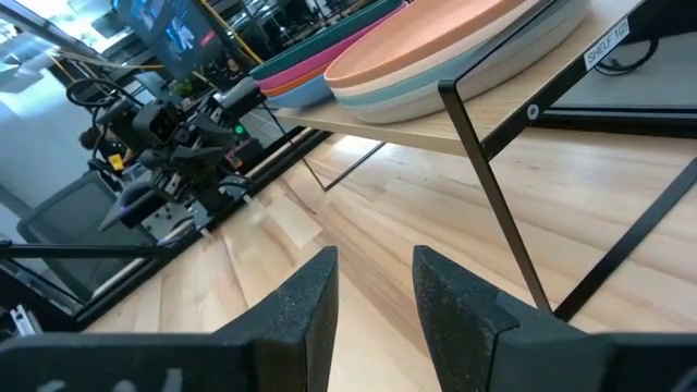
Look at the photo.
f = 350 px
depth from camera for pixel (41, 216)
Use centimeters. About 150.8 cm
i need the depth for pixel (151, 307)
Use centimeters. About 58.7 cm
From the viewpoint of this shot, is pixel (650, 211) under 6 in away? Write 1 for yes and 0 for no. 0
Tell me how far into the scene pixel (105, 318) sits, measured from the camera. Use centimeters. About 65.9 cm
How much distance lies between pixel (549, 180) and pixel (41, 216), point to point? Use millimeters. About 1911 mm
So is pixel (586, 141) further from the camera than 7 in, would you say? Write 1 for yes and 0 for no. 1
